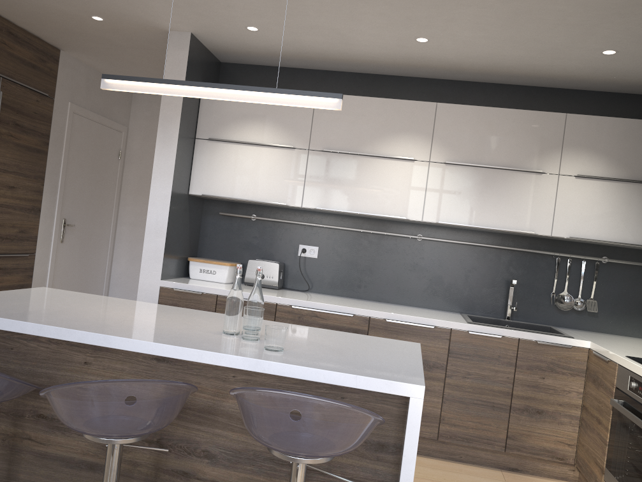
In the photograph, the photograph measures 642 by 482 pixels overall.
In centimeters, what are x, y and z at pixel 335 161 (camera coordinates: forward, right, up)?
(386, 10, 54)

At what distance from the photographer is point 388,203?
3797 millimetres

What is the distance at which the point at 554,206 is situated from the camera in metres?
3.63

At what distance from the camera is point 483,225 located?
12.1 ft

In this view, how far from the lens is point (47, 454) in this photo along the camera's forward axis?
2.11 m

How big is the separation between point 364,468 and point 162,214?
2378 millimetres

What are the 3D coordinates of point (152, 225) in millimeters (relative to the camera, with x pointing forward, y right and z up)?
(3759, -1123, 102)

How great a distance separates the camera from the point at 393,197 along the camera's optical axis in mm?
3792

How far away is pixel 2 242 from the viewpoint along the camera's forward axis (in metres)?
4.16

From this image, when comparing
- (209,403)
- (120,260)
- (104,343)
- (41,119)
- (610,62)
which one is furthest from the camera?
(120,260)

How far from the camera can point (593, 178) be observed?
362 centimetres

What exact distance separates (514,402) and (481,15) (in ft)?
7.23

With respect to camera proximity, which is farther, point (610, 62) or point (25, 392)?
point (610, 62)

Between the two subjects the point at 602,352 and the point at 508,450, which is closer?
the point at 602,352

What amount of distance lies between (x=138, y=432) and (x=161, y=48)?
3256 millimetres

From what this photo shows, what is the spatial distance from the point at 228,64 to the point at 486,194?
216 cm

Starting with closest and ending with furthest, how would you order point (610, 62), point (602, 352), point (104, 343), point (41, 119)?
point (104, 343) < point (602, 352) < point (610, 62) < point (41, 119)

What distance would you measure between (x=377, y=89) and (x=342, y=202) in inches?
36.7

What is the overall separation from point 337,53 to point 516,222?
5.34ft

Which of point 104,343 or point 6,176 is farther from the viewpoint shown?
point 6,176

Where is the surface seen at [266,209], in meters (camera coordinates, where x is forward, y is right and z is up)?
(4.25, -0.41, 0.24)

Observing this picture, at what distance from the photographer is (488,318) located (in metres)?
3.86

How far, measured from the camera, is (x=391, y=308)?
3763mm
